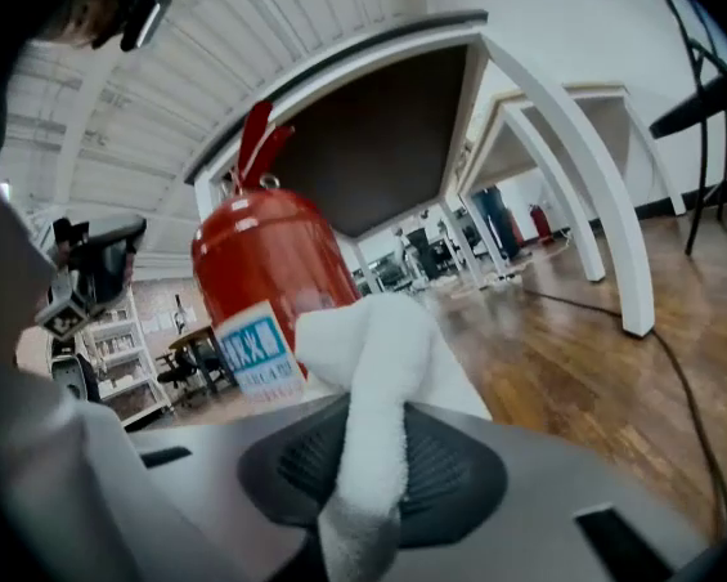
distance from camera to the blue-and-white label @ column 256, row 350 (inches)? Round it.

approximately 5 inches

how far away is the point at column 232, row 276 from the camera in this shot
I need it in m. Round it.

approximately 0.12 metres

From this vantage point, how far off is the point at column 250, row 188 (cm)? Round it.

approximately 18 centimetres

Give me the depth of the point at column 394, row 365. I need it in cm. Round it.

approximately 10 centimetres

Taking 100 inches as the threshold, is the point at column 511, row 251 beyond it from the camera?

no

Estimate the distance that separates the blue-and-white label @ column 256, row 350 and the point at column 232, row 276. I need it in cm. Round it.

approximately 5 centimetres

